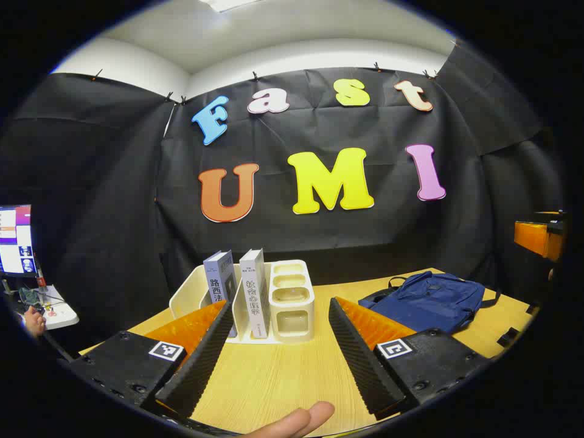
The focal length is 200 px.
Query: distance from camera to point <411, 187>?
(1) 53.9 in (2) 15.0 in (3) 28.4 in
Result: 3
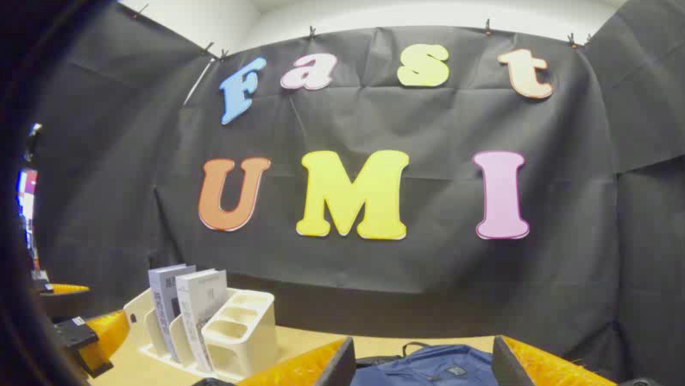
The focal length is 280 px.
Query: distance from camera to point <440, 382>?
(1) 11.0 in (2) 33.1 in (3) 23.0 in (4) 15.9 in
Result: 4
